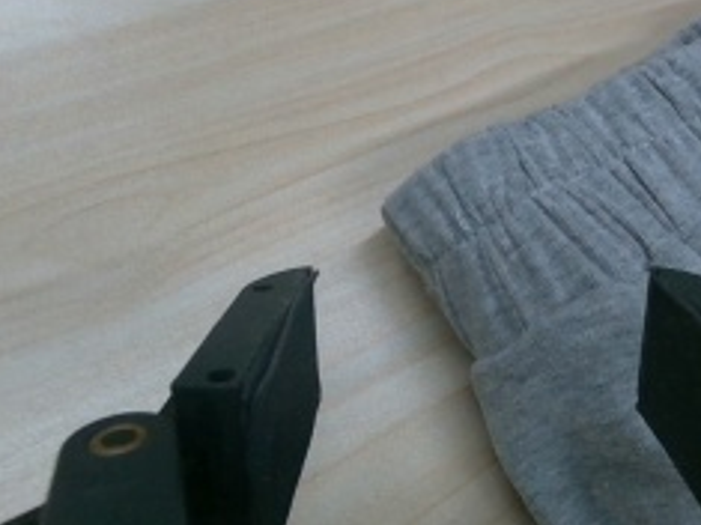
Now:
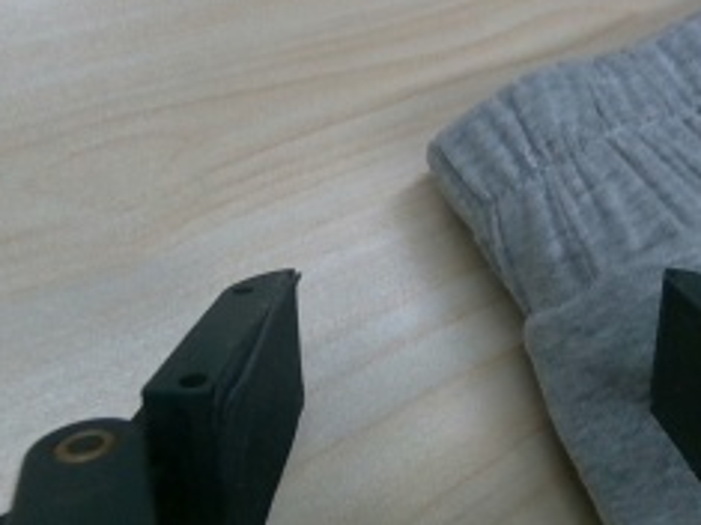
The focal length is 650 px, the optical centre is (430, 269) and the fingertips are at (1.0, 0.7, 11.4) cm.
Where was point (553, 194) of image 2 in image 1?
[484, 254]
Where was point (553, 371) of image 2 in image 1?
[494, 413]
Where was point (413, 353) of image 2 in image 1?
[382, 390]
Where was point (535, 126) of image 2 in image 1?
[465, 192]
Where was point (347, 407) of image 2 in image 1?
[323, 442]
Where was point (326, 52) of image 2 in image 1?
[299, 108]
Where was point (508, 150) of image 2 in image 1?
[443, 215]
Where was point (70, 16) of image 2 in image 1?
[60, 86]
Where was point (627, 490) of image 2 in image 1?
[568, 503]
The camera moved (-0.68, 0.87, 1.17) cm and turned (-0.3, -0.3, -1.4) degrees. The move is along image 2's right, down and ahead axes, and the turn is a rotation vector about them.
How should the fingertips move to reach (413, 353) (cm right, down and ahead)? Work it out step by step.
Match in image 1: (382, 390)
Lens distortion: small
Corrected for the turn = (382, 390) rotated by (0.3, 0.3, 1.4) degrees = (383, 385)
Shift in y = 385 - 353 = 32 px
Pixels from centre = 385 - 269 = 116 px
Depth = (focal length * move down - pixels from centre * move ahead) / shift = (650 * 0.87 - 116 * 1.17) / 32 = (565.5 - 135.72) / 32 = 429.78 / 32 = 13.4 cm
Right of the camera = (x - centre x) * depth / focal length = (413 - 430) * 13.4 / 650 = -0.4 cm
Down from the camera = (y - centre y) * depth / focal length = (353 - 269) * 13.4 / 650 = 1.7 cm
From the fingertips = (right, down, depth) - fingertips = (-0.4, 1.7, 13.4) - (1.0, 0.7, 11.4) = (-1.4, 1.0, 2.0) cm
Would closing now pinch that exact spot? no
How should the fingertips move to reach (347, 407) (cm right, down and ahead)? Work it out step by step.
Match in image 1: (323, 442)
Lens distortion: small
Corrected for the turn = (323, 442) rotated by (0.3, 0.3, 1.4) degrees = (322, 436)
Shift in y = 436 - 407 = 29 px
Pixels from centre = 436 - 269 = 167 px
Depth = (focal length * move down - pixels from centre * move ahead) / shift = (650 * 0.87 - 167 * 1.17) / 29 = (565.5 - 195.39) / 29 = 370.11 / 29 = 12.8 cm
Right of the camera = (x - centre x) * depth / focal length = (347 - 430) * 12.8 / 650 = -1.6 cm
Down from the camera = (y - centre y) * depth / focal length = (407 - 269) * 12.8 / 650 = 2.7 cm
From the fingertips = (right, down, depth) - fingertips = (-1.6, 2.7, 12.8) - (1.0, 0.7, 11.4) = (-2.6, 2.0, 1.4) cm
Would closing now pinch that exact spot? no
